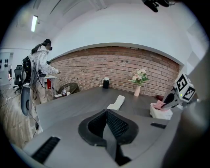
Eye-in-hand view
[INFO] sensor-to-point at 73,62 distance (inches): 40.1
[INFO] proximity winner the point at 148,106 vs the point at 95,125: point at 95,125
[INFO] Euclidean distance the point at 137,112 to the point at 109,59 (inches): 30.5
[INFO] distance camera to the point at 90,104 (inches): 11.1
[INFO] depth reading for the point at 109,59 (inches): 29.6
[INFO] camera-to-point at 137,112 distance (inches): 9.6
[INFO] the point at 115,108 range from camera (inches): 8.2
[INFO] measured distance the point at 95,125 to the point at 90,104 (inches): 9.1
